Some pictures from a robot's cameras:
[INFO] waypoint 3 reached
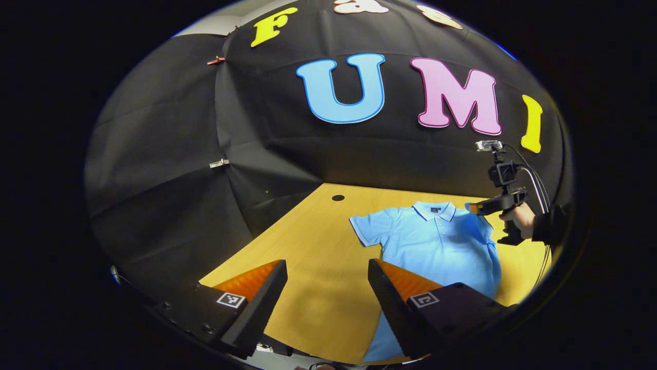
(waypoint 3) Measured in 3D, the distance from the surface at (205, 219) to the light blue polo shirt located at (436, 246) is 896 millimetres.
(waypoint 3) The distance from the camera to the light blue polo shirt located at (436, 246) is 343 millimetres.
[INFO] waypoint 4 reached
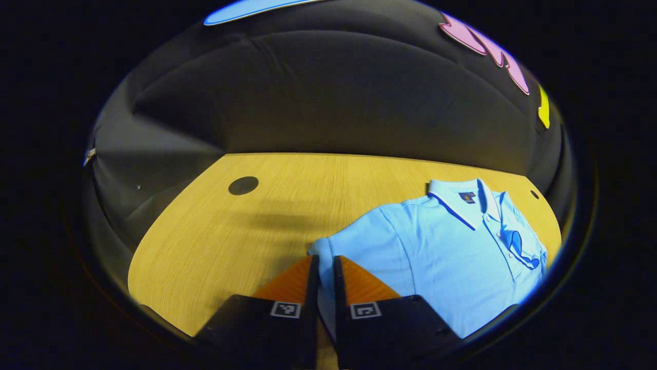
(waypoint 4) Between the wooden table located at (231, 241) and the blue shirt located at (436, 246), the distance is 226 millimetres.
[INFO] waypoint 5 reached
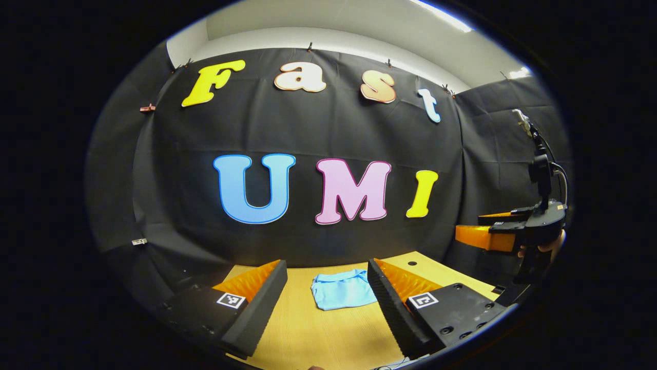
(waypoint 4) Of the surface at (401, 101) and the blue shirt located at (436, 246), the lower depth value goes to the blue shirt located at (436, 246).
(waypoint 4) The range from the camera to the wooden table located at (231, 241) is 147 millimetres.
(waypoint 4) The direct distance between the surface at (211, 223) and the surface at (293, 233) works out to 112 millimetres.
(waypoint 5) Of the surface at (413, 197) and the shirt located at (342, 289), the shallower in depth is the shirt located at (342, 289).
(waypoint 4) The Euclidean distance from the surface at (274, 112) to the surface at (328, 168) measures 142 millimetres.
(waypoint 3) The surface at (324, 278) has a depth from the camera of 323 millimetres.
